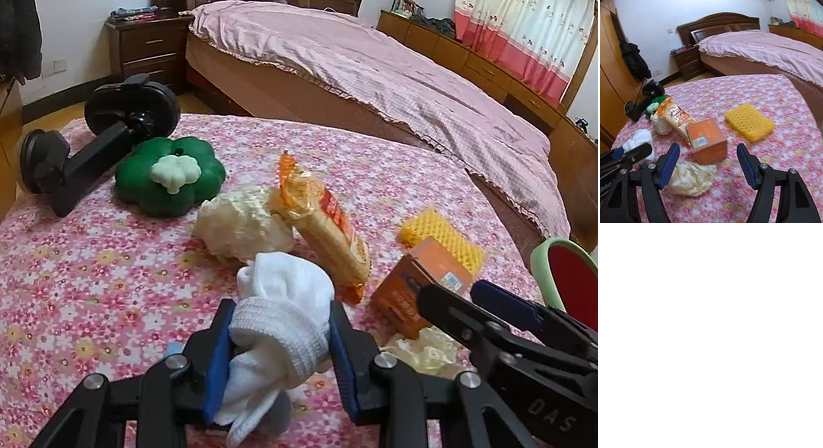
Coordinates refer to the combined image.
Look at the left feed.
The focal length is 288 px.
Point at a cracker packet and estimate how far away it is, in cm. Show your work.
Location: (326, 228)
Edge pixels: (280, 170), (365, 285)
Apparent size = sqrt((365 - 280)^2 + (285 - 170)^2) = 143 px
True size: about 9.2 cm
Depth = focal length * true size / apparent size = 288 * 9.2 / 143 = 18.5 cm
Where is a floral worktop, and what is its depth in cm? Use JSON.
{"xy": [77, 299], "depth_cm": 14.7}
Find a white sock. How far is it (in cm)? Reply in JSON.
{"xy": [283, 326], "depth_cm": 8.6}
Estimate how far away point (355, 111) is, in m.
0.796
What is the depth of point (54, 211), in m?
0.185
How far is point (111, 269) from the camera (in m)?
0.167
